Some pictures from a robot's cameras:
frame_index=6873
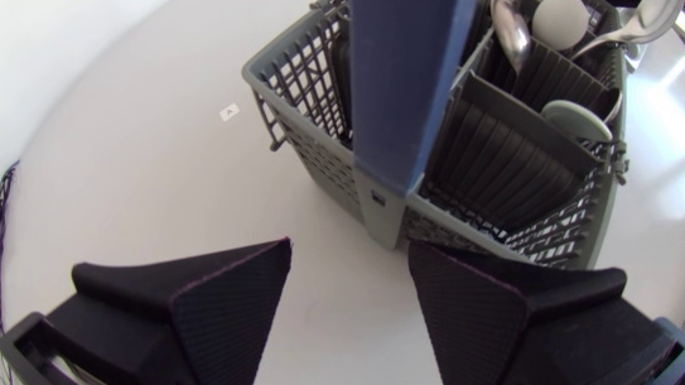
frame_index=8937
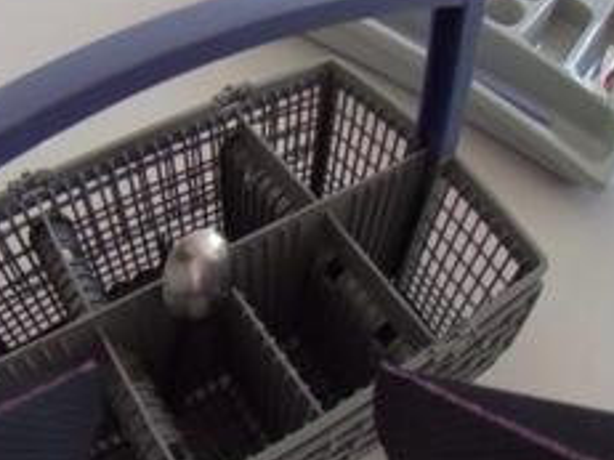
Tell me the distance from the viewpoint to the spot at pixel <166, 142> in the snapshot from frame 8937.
26.0 cm
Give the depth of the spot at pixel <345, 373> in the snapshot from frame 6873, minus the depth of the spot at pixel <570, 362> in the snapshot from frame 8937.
-16.8 cm
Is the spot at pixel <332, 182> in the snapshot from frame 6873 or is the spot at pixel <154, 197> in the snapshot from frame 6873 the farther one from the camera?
the spot at pixel <154, 197> in the snapshot from frame 6873
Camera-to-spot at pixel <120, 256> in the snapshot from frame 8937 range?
27.4 cm
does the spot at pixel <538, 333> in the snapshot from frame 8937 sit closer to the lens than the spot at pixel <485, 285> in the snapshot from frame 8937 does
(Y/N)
N
